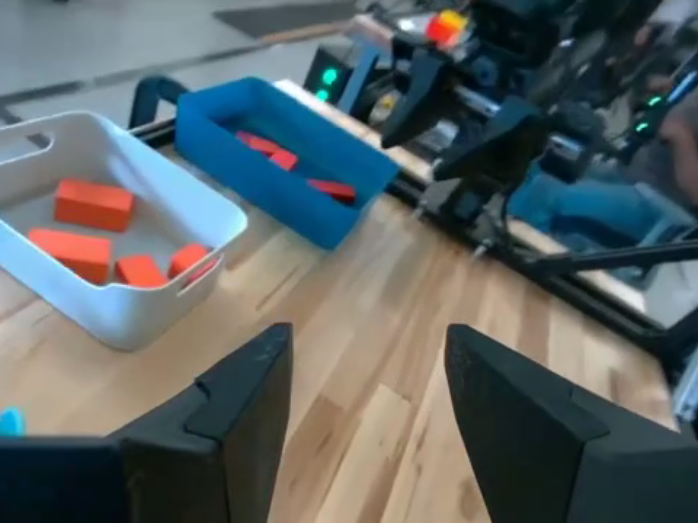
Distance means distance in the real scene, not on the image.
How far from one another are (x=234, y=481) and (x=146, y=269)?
368 millimetres

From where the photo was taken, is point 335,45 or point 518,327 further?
point 335,45

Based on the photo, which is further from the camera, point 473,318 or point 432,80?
point 473,318

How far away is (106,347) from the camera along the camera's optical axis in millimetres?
349

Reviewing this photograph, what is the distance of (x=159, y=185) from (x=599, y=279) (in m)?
0.68

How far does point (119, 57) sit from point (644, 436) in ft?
9.76

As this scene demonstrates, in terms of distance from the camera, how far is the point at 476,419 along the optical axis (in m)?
0.09

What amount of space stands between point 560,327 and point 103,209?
0.58 metres

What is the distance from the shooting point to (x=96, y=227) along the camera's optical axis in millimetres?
424

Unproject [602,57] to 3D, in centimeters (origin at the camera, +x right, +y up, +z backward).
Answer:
(18.1, 14.6, -34.0)

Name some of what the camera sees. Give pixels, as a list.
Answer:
- blue bin [290,151]

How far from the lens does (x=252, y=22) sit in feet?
12.19

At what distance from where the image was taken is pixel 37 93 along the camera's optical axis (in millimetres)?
1959

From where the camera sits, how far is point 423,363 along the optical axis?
19.05 inches

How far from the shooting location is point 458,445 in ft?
1.39

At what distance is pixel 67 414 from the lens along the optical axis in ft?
0.99

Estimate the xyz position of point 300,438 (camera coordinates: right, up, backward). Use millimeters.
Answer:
(-38, -137, -363)
